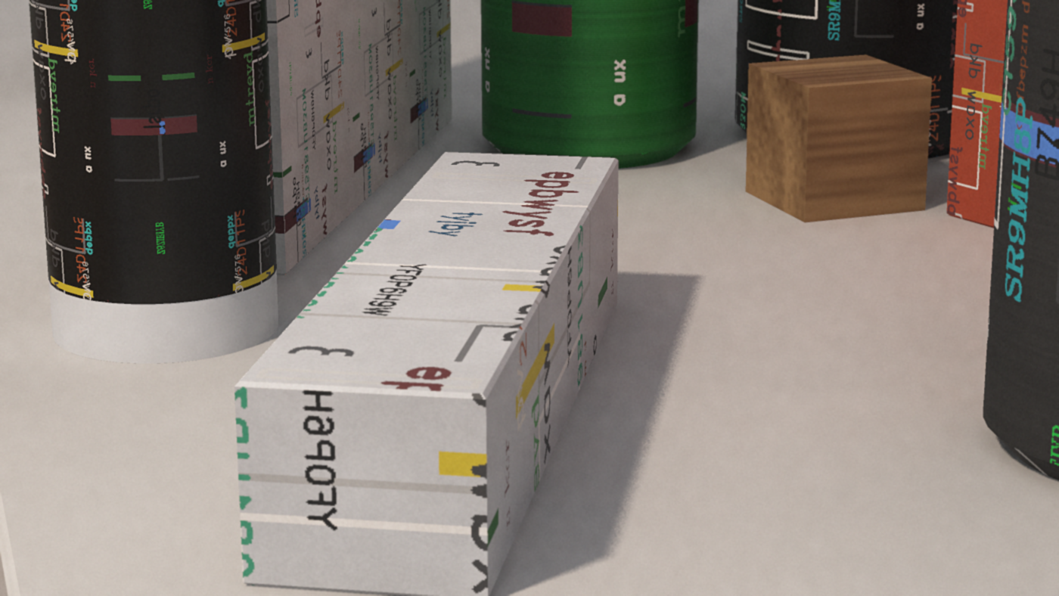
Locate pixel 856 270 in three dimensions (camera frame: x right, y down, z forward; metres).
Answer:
(0.091, -0.008, 0.608)

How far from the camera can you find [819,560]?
1.368 ft

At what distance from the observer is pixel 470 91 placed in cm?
85.0

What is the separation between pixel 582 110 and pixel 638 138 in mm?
21

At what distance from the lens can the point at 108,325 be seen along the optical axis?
53.1 cm

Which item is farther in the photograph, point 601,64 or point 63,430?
point 601,64

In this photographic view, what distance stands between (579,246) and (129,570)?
0.138 metres

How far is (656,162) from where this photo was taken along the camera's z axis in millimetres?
733

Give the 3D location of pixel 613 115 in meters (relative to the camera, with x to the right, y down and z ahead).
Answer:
(0.027, -0.060, 0.713)

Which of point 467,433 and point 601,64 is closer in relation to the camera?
point 467,433

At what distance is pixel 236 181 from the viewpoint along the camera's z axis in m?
0.529

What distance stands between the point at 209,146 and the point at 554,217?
0.280 feet

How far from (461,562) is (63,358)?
0.572ft

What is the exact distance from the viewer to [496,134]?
732mm

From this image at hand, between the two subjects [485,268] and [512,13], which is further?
[512,13]

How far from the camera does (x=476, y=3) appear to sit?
1.054 m

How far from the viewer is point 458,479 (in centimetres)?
39.3
